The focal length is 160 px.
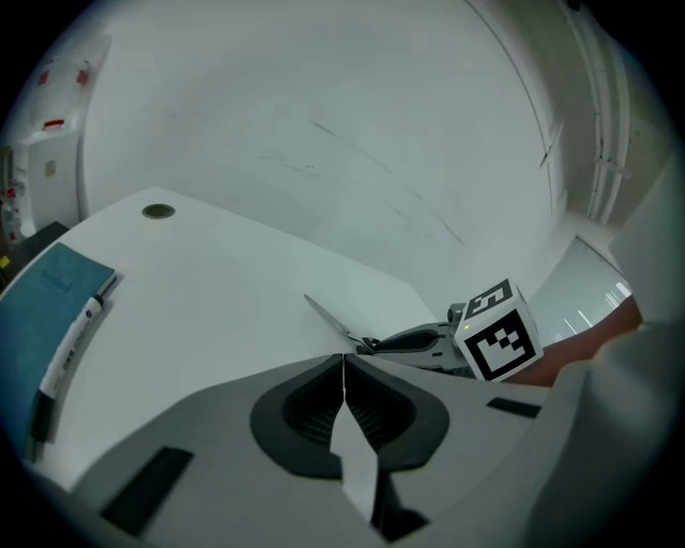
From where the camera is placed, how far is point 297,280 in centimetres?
29.1

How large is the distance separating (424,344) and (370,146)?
623 mm

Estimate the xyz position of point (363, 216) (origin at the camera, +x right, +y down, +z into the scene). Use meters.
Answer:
(0.092, -0.237, 0.644)

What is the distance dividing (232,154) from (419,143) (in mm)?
678

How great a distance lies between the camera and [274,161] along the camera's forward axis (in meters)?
0.456

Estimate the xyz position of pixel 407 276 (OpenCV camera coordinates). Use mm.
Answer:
(389, 16, 913)

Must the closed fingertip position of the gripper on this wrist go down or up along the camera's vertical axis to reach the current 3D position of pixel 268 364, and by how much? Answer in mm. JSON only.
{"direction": "down", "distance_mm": 45}

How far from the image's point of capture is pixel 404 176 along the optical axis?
1.869 feet

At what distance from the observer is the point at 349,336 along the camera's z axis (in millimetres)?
248

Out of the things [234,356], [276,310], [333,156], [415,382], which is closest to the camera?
[415,382]

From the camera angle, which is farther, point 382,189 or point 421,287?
point 421,287

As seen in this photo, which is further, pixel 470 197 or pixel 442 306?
pixel 442 306

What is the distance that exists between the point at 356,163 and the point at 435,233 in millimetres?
540

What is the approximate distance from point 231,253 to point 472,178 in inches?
40.17

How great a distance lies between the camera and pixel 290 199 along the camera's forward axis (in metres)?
0.545

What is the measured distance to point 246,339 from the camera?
0.162m

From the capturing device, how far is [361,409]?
3.22 inches

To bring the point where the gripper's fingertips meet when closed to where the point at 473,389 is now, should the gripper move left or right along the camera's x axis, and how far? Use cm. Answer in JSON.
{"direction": "right", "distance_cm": 4.9}

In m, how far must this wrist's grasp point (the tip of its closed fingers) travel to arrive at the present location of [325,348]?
0.116

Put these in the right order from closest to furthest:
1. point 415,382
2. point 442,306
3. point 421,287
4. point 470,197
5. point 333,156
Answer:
point 415,382, point 333,156, point 470,197, point 421,287, point 442,306

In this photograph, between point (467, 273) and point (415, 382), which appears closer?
point (415, 382)

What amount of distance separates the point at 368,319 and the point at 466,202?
84.7cm

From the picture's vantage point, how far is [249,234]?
0.319 m

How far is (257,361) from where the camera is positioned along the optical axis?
0.494ft

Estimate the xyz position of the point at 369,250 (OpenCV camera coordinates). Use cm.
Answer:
(13.6, -10.9, 75.2)

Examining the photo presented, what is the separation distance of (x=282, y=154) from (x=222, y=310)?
528 millimetres

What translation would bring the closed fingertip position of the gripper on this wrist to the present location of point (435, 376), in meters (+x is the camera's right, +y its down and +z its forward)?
(0.039, -0.002, -0.044)
